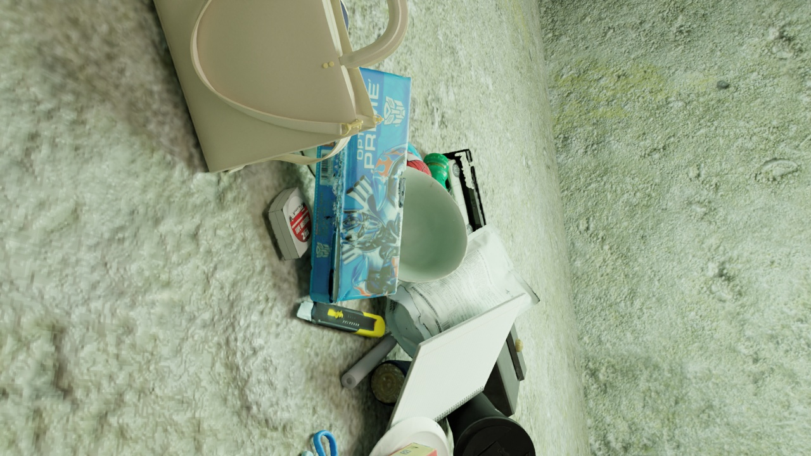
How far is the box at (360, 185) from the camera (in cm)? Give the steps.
Edges: (367, 69), (352, 300)
Physical span ≈ 24.5 cm
Span in the image = sqrt((367 - 352)^2 + (300 - 69)^2) = 231 px
Focal length ≈ 580 px
Distance from the camera = focal length * physical span / span in the image = 580 * 24.5 / 231 = 61.5 cm
